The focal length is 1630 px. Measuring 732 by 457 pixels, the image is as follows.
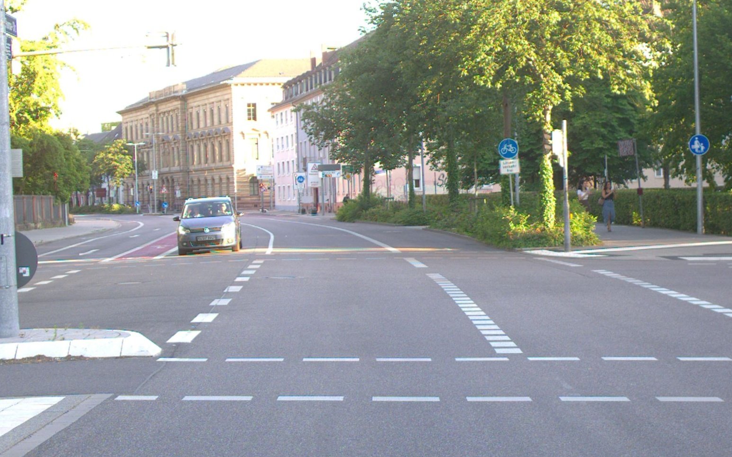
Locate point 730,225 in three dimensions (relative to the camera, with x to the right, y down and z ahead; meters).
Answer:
(10.78, -0.09, 48.05)

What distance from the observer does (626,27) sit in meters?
41.1

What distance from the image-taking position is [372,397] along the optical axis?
489 inches

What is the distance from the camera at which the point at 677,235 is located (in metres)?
47.0

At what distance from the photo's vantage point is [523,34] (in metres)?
41.3

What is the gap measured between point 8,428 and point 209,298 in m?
13.6

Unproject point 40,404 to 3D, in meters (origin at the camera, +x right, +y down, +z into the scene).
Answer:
(-2.38, 1.28, 11.92)

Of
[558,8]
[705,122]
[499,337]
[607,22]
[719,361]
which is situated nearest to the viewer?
[719,361]

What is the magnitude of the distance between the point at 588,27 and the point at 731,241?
6.69 m

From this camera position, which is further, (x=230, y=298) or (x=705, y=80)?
(x=705, y=80)

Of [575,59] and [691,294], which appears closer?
[691,294]

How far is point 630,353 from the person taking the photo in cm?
1572

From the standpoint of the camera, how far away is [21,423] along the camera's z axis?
35.8 feet

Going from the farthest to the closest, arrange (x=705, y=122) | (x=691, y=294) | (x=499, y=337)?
1. (x=705, y=122)
2. (x=691, y=294)
3. (x=499, y=337)

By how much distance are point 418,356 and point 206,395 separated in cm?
369

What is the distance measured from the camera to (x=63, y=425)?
10883mm

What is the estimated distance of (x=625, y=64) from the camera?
42.8 metres

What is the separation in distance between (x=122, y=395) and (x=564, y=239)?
31873mm

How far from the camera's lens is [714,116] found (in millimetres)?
52677

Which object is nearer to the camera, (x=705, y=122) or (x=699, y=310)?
(x=699, y=310)

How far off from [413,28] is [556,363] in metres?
28.8

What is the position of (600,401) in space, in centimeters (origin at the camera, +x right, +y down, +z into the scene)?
(175, 128, 1209)

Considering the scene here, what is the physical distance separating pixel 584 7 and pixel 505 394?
3366 centimetres
